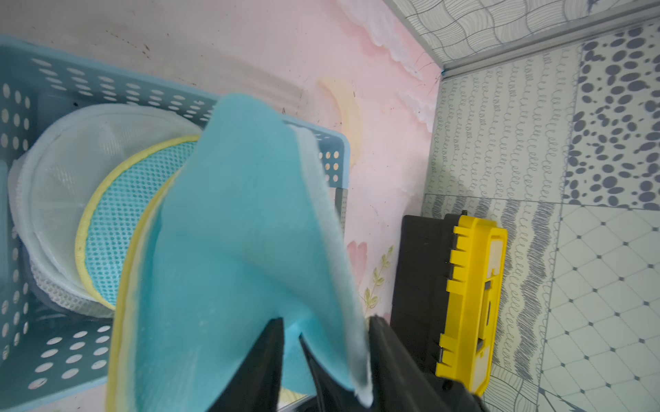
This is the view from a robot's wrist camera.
- Can you see if the blue perforated basket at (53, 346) is left of the fingertips? True or false?
- True.
- how far do I still have to push forward to be even with the blue perforated basket
[centimetres]
- 5.2cm from the fingertips.
- Relative to the claw's center line in the wrist camera, how far up or down is the blue perforated basket (centimetres)?
- 9.2cm down in the wrist view.
